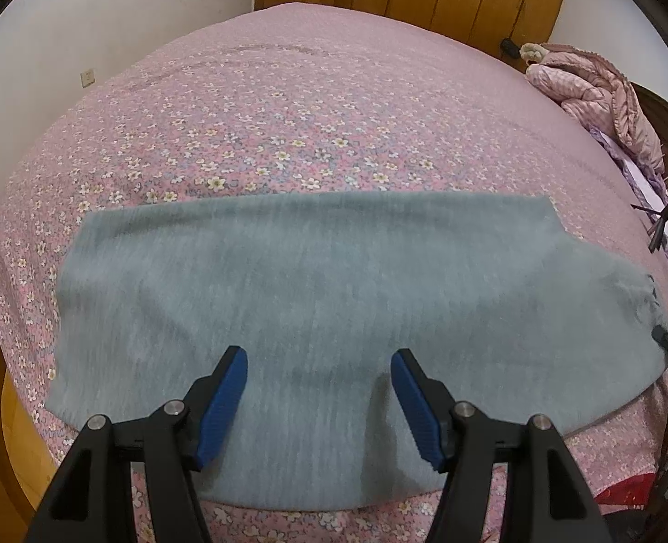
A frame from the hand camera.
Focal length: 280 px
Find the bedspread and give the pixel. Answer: (282,117)
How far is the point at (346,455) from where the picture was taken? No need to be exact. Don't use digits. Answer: ninety-four millimetres
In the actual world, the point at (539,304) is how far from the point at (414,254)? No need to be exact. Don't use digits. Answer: ninety-four millimetres
